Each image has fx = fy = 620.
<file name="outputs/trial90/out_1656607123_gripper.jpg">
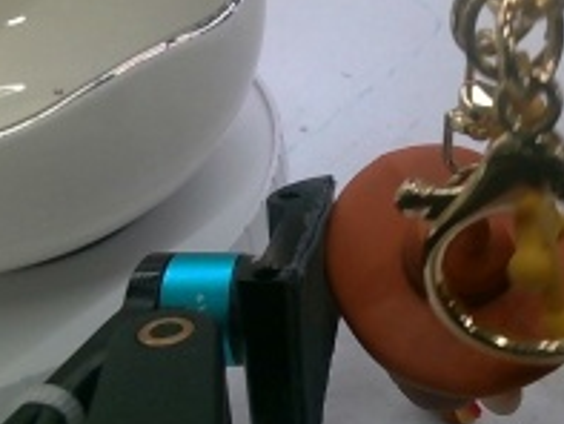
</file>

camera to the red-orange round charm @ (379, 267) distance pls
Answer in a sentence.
In this image, the depth of the red-orange round charm @ (379, 267) is roughly 0.089m.
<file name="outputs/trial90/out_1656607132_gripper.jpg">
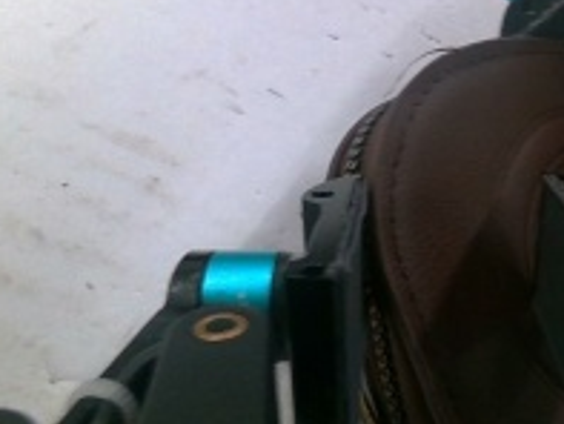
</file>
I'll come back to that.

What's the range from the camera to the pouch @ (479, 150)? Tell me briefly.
Looking through the camera, the pouch @ (479, 150) is about 0.100m away.
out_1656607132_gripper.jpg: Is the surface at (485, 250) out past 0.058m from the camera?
yes
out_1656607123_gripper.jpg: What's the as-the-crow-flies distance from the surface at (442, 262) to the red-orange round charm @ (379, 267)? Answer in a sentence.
The straight-line distance between the surface at (442, 262) and the red-orange round charm @ (379, 267) is 0.012m.
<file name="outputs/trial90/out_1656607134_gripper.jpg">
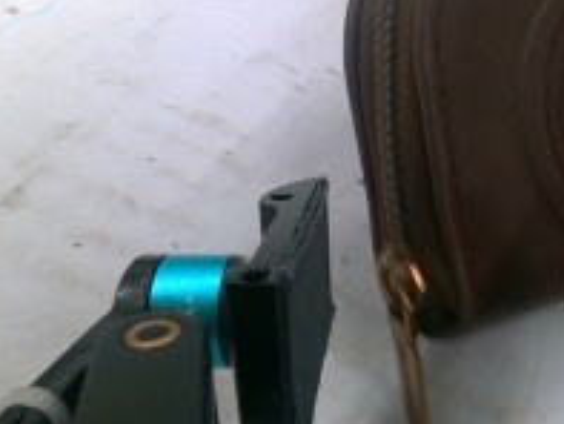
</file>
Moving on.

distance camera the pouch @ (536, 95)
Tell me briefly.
In camera coordinates, the pouch @ (536, 95) has a depth of 0.103m.
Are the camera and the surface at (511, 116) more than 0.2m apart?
no
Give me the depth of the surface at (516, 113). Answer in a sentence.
The picture puts the surface at (516, 113) at a depth of 0.101m.
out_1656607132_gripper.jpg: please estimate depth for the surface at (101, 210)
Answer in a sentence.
The z-distance from the camera to the surface at (101, 210) is 0.138m.
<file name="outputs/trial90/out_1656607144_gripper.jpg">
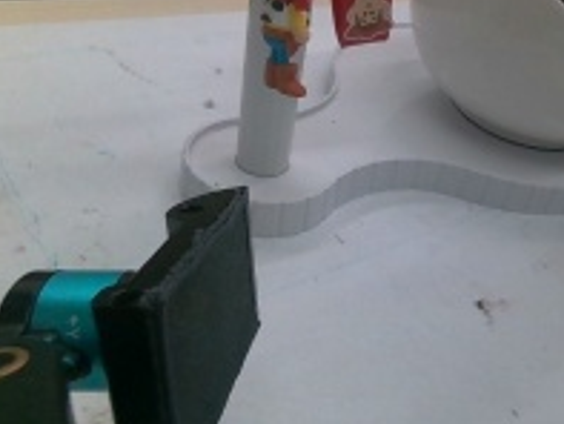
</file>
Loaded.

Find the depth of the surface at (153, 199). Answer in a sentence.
Seen from the camera, the surface at (153, 199) lies at a depth of 0.233m.
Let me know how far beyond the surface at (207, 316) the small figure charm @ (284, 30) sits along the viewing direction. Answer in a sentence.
The small figure charm @ (284, 30) is farther from the camera than the surface at (207, 316) by 0.073m.
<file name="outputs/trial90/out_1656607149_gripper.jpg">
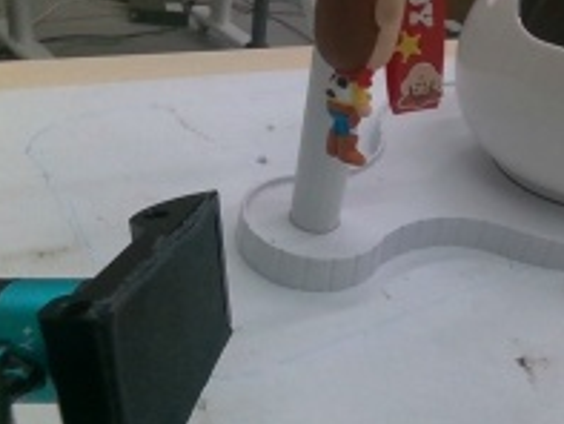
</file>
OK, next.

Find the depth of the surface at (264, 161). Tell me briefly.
The scene depth at the surface at (264, 161) is 0.304m.
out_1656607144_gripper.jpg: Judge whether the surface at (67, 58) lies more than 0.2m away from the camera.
yes
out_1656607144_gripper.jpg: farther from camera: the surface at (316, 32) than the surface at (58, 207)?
yes
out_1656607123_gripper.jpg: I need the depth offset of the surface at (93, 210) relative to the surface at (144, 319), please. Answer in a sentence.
Measured from the camera, the surface at (93, 210) sits behind the surface at (144, 319) by 0.056m.
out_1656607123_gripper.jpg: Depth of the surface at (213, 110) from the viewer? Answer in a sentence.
In camera coordinates, the surface at (213, 110) has a depth of 0.141m.
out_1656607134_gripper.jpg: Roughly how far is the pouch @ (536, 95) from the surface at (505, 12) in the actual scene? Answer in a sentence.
The Euclidean distance from the pouch @ (536, 95) to the surface at (505, 12) measures 0.015m.
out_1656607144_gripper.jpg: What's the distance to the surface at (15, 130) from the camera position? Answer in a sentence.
The distance between the lens and the surface at (15, 130) is 0.256m.
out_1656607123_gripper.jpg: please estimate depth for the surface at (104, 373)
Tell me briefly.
The surface at (104, 373) lies at roughly 0.068m from the camera.
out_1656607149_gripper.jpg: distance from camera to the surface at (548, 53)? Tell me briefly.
From the lens, the surface at (548, 53) is about 0.231m away.
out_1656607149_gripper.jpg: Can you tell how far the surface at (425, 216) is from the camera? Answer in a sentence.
The surface at (425, 216) has a depth from the camera of 0.259m.
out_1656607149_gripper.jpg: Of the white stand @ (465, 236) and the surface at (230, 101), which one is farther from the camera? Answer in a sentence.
Of the surface at (230, 101) and the white stand @ (465, 236), the one farther from the camera is the surface at (230, 101).
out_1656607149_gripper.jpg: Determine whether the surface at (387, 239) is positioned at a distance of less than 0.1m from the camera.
no
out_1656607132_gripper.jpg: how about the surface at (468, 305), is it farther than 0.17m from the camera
no
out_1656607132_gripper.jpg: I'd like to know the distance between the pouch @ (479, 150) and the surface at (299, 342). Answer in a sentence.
The vector from the pouch @ (479, 150) to the surface at (299, 342) has a length of 0.047m.
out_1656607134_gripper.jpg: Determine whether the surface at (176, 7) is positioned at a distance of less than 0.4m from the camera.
yes
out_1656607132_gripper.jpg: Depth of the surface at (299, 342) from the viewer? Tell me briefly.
Measured from the camera, the surface at (299, 342) is 0.075m away.
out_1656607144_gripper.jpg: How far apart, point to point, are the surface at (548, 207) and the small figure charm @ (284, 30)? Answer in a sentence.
A string stretched from the surface at (548, 207) to the small figure charm @ (284, 30) would measure 0.159m.
